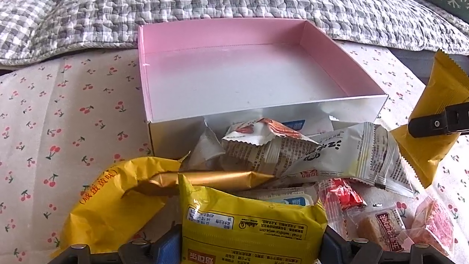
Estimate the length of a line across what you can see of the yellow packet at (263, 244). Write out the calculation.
Real span ~ 6.2 cm
Endpoints: (182, 227), (317, 256)
Apparent span = sqrt((317 - 182)**2 + (256 - 227)**2) = 138 px
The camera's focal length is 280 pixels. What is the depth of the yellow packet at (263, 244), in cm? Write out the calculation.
Distance from the camera = focal length * real span / apparent span = 280 * 6.2 / 138 = 12.6 cm
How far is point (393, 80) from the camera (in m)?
0.40
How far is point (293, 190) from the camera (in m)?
0.20
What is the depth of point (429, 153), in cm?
21.9
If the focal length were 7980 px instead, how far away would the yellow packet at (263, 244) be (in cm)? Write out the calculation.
Distance from the camera = focal length * real span / apparent span = 7980 * 6.2 / 138 = 358.5 cm
